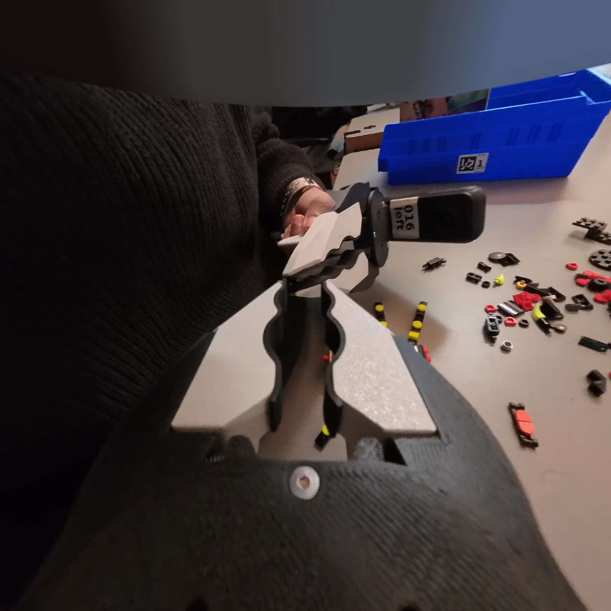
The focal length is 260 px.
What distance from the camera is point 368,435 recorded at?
2.61 inches

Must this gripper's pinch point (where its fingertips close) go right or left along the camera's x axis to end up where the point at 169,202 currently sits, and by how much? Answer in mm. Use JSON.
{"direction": "left", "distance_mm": 76}

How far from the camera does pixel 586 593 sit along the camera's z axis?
0.124 m

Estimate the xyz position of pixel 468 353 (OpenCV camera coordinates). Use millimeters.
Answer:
(142, 42, 224)

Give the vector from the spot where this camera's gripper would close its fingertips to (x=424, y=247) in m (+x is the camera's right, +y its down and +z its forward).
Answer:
(0.158, -0.062, 0.188)

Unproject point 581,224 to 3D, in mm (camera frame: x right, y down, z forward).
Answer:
(313, -92, 291)

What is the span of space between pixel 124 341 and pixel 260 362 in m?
0.101

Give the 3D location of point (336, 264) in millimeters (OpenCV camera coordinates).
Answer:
(26, -34, 213)

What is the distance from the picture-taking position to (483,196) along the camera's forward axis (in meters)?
0.206

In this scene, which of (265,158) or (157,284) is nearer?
(157,284)

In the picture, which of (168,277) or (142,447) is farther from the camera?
(168,277)

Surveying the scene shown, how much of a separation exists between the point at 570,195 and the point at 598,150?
177mm

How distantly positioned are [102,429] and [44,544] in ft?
0.269

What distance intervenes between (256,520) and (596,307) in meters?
0.328

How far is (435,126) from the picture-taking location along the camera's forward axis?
0.401m

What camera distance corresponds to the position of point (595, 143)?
0.444 meters

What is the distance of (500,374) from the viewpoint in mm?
206

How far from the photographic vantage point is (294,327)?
27.8 cm

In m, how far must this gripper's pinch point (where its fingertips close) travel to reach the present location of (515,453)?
0.178

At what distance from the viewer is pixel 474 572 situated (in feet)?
0.130

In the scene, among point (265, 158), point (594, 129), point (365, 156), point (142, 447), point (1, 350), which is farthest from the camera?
point (365, 156)

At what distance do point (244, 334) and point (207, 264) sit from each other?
10.8 cm

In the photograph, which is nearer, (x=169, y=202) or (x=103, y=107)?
(x=103, y=107)

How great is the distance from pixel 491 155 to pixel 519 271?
243 millimetres

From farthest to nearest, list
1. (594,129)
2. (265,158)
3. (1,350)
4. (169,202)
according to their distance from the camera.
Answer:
1. (594,129)
2. (265,158)
3. (169,202)
4. (1,350)

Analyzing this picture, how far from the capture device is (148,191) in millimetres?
132

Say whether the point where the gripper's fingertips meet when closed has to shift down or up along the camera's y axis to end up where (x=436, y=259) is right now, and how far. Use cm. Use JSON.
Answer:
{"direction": "up", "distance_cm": 4.1}
